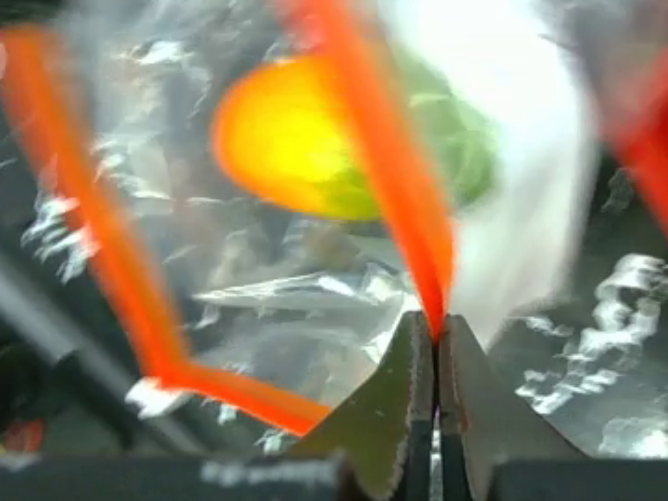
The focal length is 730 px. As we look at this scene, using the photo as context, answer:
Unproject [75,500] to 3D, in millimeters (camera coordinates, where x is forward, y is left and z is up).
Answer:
(35, 11, -11)

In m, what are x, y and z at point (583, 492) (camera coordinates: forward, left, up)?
(0.035, -0.012, -0.012)

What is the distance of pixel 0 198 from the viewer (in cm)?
50.5

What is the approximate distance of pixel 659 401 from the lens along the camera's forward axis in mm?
310

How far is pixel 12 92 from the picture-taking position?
1.646 feet

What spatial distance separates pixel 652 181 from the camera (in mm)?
240

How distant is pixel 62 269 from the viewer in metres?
0.48

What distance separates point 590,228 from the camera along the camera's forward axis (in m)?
0.33

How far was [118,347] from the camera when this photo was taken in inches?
18.06

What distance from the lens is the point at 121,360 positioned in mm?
458

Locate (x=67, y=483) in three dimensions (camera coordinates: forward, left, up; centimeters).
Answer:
(3.6, 1.2, -1.1)

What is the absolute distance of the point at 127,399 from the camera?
455 mm
